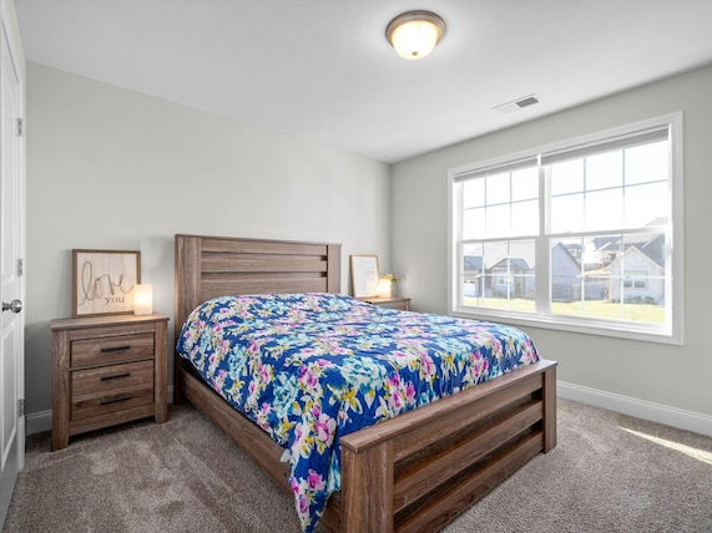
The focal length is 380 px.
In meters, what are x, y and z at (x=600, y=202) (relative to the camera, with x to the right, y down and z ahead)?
(2.09, -0.55, 3.17)

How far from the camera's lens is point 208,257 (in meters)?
3.24

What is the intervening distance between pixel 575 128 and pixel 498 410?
99.9 inches

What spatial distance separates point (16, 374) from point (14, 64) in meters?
1.71

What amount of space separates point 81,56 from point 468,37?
2520 millimetres

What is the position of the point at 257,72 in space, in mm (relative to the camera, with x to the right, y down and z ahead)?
(-699, -1384, 2708)

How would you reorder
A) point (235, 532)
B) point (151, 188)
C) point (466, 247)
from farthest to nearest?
1. point (466, 247)
2. point (151, 188)
3. point (235, 532)

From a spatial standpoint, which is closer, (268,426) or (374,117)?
(268,426)

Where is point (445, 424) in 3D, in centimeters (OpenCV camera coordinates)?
(41, 71, 168)

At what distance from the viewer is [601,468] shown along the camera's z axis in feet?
6.79

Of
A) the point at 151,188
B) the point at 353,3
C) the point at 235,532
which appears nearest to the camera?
the point at 235,532

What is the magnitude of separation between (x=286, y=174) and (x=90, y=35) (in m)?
1.87

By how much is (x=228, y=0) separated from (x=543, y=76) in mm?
2126

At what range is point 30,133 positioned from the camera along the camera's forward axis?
2628 mm

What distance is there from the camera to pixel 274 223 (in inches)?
150

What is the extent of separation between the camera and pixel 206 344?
102 inches

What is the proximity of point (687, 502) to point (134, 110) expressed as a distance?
4289 mm

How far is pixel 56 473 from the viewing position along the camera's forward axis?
2.06 m

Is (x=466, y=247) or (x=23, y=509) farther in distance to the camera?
(x=466, y=247)

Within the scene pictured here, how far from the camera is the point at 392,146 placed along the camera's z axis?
167 inches

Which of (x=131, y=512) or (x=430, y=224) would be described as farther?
(x=430, y=224)

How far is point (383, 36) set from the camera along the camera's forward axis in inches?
89.2

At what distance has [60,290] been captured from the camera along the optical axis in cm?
273
